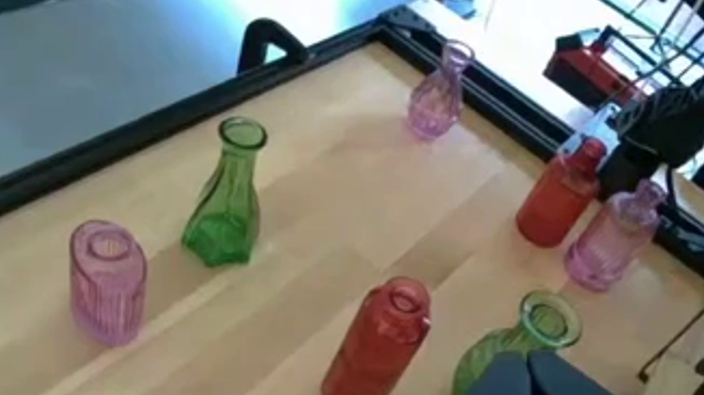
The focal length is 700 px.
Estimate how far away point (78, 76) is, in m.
1.84
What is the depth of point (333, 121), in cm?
77.4
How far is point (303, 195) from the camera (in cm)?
68.5
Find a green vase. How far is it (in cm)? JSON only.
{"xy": [547, 329], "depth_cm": 52.9}
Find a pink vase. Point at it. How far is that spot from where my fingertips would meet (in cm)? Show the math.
Where the fingertips would meet: pixel (519, 379), depth ≈ 11.0 cm
Pink vase: pixel (106, 251), depth ≈ 47.5 cm
Forward = object depth − fingertip depth = 47.5 − 11.0 = 36.5 cm
Right of the fingertips ≈ -24.7 cm
Down from the fingertips ≈ -2.3 cm
Total distance = √(forward² + right² + down²) = √(36.5² + (-24.7)² + (-2.3)²) = 44.1 cm
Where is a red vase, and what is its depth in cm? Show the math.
Location: (389, 329)
Edge pixels: (348, 331), (407, 364)
Span in pixels = √((407 − 348)² + (364 − 331)²) = 68 px
Physical span ≈ 4.7 cm
Depth = focal length × physical span / span in pixels = 700 × 4.7 / 68 = 48.4 cm
